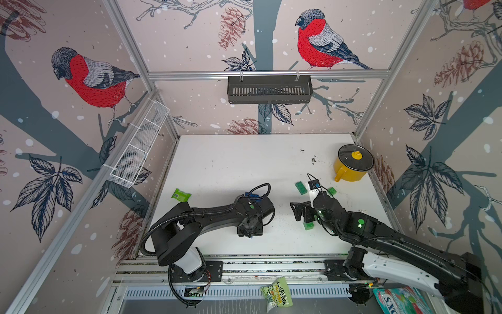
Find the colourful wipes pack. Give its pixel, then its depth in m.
(409, 298), 0.667 m
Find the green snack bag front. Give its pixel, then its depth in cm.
(276, 295), 68.9 cm
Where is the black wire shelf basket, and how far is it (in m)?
(242, 89), 0.954 m
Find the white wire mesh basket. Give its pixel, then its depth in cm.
(128, 167), 81.2 cm
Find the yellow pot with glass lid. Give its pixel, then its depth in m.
(353, 162), 0.958 m
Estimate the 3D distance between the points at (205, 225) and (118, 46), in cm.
82.0
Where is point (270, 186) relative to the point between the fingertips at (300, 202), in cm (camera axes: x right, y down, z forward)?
-12.4, -6.3, -0.9
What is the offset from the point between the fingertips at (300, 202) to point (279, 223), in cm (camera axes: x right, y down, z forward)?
-7.2, 12.6, 10.8
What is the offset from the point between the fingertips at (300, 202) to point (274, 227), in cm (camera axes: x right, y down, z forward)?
-9.5, 14.0, 9.7
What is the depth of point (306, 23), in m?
0.81
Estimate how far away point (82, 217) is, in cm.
54.9
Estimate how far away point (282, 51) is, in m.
0.89
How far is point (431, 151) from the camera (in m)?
0.70
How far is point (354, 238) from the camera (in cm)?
51.1
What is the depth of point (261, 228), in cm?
75.6
